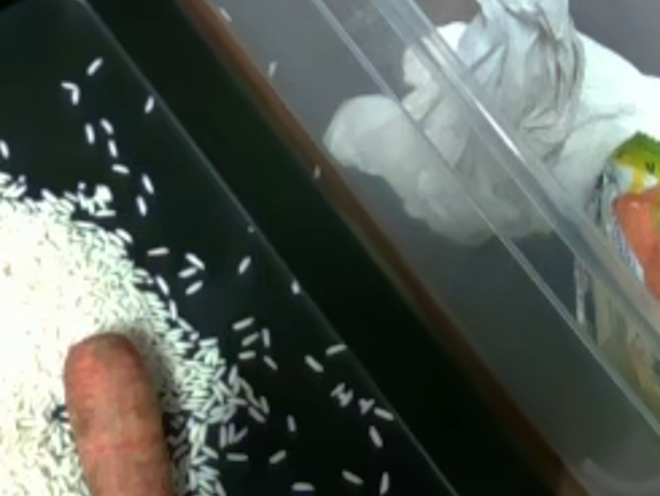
<question>depth of point (x=286, y=93) relative to point (x=534, y=28), how much more
In millimetres, please.</question>
<answer>44 mm.</answer>
<question>depth of point (x=60, y=138) relative to point (x=634, y=403), how much more
In millimetres, please.</question>
<answer>41 mm.</answer>
<question>Can you tell if point (x=370, y=114) is more than 600 mm away from the camera?</question>
<answer>No.</answer>
<question>How much distance separates the camera from point (x=338, y=392) (millimetres)?</question>
<answer>297 mm.</answer>
